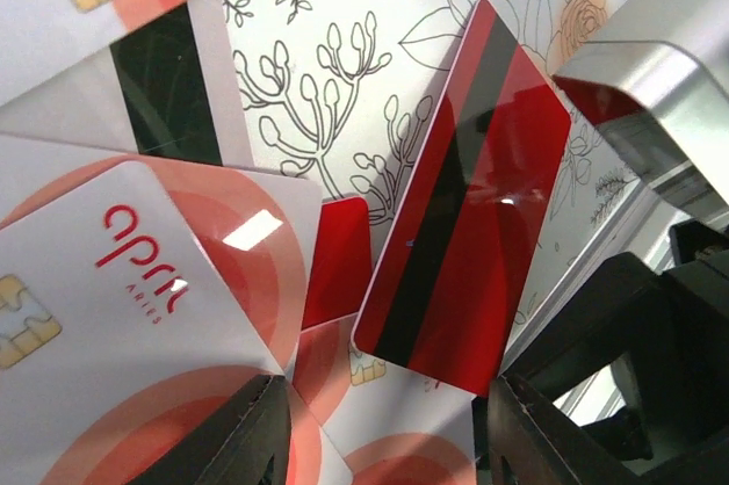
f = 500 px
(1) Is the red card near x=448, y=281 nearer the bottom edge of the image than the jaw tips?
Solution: no
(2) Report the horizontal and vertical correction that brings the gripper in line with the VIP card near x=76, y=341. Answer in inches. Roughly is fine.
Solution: 2 to the left; 1 up
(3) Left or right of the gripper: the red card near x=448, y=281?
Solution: right
